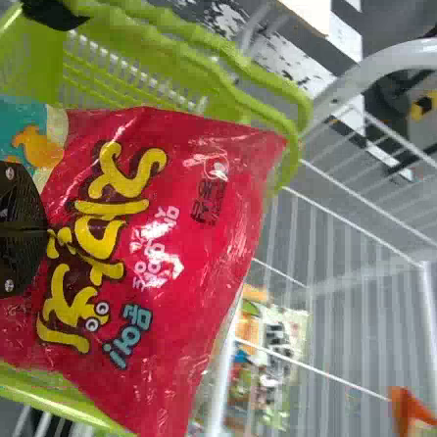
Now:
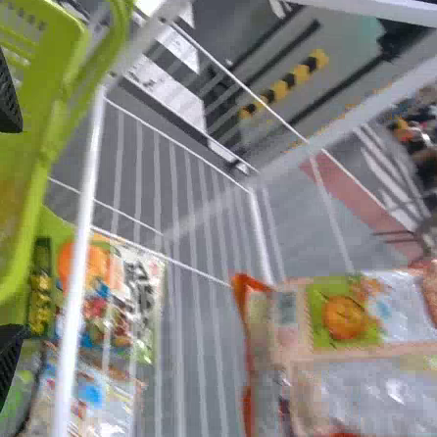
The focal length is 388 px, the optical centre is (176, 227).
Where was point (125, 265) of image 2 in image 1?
[266, 327]
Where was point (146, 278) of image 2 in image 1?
[286, 341]
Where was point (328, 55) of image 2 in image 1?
out of view
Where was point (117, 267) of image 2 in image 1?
[256, 329]
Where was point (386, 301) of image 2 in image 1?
out of view
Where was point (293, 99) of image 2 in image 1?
out of view
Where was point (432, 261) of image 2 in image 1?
out of view
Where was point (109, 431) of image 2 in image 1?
out of view
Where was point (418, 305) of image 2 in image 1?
out of view
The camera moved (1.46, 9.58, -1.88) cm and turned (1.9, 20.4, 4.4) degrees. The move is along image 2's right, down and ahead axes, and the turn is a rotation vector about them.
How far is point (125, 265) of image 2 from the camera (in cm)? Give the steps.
In image 1: (266, 327)
Lens distortion: small
Without the rotation = (266, 327) rotated by (-1.9, -20.4, -4.4) degrees = (134, 337)
Shift in y = 337 - 265 = 72 px
Pixels from centre = 337 - 227 = 110 px
Depth = (focal length * move down - pixels from centre * move ahead) / shift = (388 * 9.58 - 110 * (-1.88)) / 72 = (3717.04 - (-206.8)) / 72 = 3923.84 / 72 = 54.5 cm
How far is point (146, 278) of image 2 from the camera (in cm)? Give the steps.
In image 1: (286, 341)
Lens distortion: small
Without the rotation = (286, 341) rotated by (-1.9, -20.4, -4.4) degrees = (154, 347)
Shift in y = 347 - 278 = 69 px
Pixels from centre = 347 - 227 = 120 px
Depth = (focal length * move down - pixels from centre * move ahead) / shift = (388 * 9.58 - 120 * (-1.88)) / 69 = (3717.04 - (-225.6)) / 69 = 3942.64 / 69 = 57.1 cm
